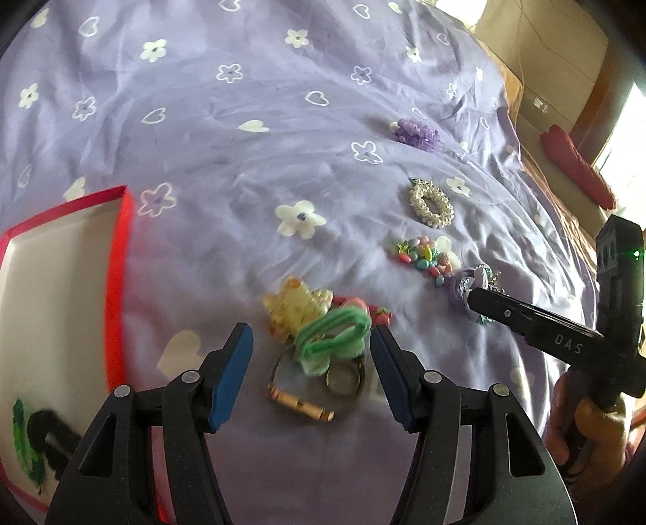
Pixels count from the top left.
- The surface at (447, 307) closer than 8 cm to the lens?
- nope
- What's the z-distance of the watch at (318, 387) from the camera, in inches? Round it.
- approx. 6 in
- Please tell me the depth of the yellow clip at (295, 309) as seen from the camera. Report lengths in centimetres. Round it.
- approx. 15 cm
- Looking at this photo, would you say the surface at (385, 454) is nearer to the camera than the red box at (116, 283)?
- yep
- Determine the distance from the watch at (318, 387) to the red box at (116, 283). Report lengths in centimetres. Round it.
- approx. 16 cm
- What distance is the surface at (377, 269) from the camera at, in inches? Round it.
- approx. 8 in
